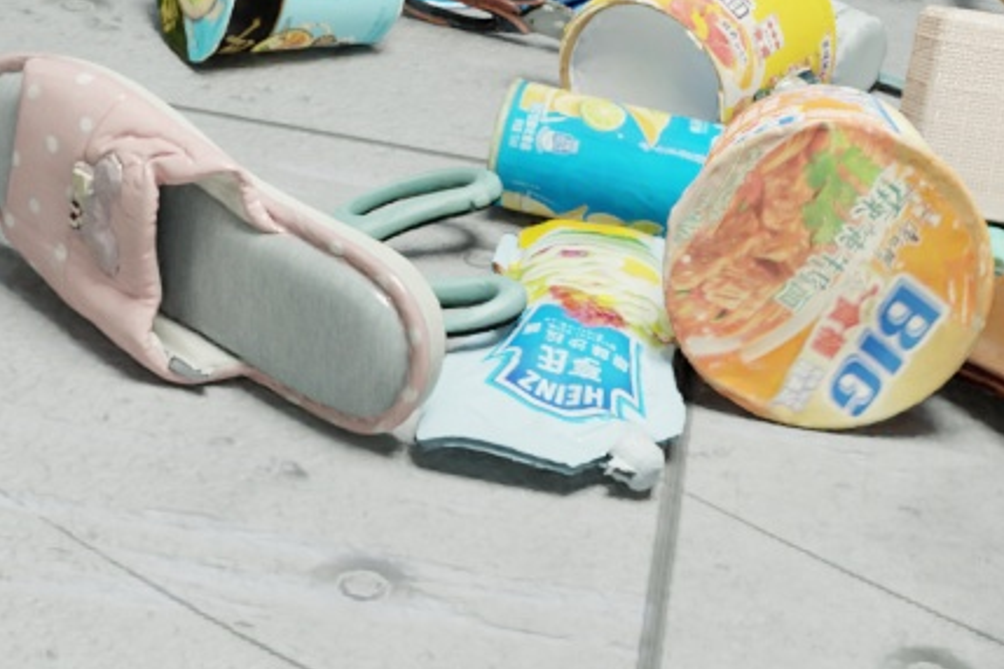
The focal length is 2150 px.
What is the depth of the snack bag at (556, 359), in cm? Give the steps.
Edges: (563, 217), (563, 477)
Real size ~ 11.9 cm
Size in the image = 477 - 217 = 260 px
Depth = focal length * real size / size in the image = 2150 * 11.9 / 260 = 98.4 cm
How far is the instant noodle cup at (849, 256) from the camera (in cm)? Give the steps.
Edges: (830, 85), (830, 432)
Real size ~ 16.4 cm
Size in the image = 432 - 85 = 347 px
Depth = focal length * real size / size in the image = 2150 * 16.4 / 347 = 101.6 cm
